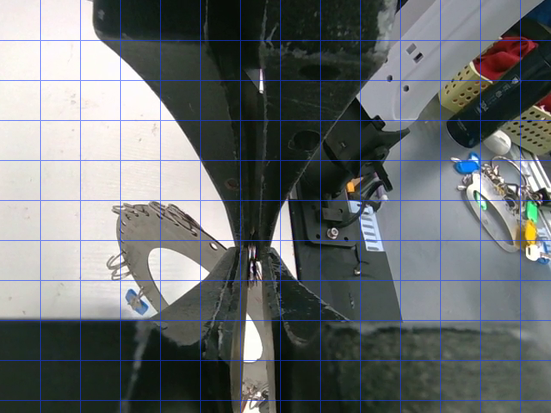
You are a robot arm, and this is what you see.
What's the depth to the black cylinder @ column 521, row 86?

58.8 cm

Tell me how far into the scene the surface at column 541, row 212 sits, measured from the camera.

68.0 cm

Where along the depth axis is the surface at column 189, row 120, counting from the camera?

10.1 cm

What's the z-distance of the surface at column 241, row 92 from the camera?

9.3 cm

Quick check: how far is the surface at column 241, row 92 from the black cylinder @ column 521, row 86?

64.6 cm

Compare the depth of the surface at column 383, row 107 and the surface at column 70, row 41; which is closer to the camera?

the surface at column 383, row 107

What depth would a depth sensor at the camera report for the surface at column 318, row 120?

9.5 cm

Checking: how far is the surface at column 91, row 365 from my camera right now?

3.0 cm

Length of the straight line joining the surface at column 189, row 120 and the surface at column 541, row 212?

76.2 cm

